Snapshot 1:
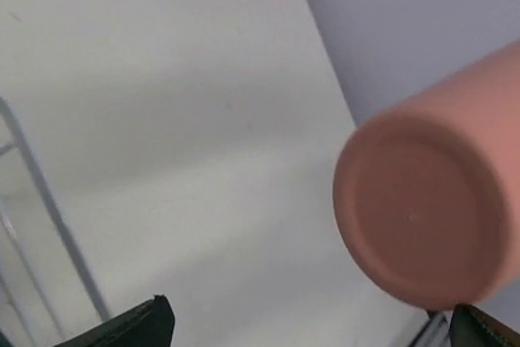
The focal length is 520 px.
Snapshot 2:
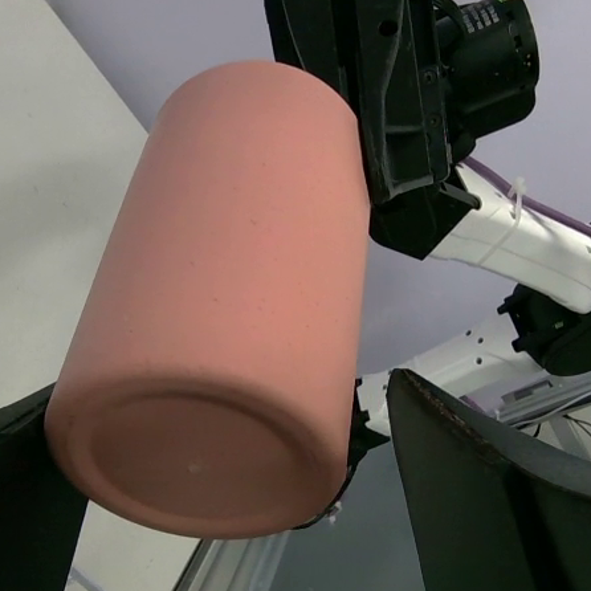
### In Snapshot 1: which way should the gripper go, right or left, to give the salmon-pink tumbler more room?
Left

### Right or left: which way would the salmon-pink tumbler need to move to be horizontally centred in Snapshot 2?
Right

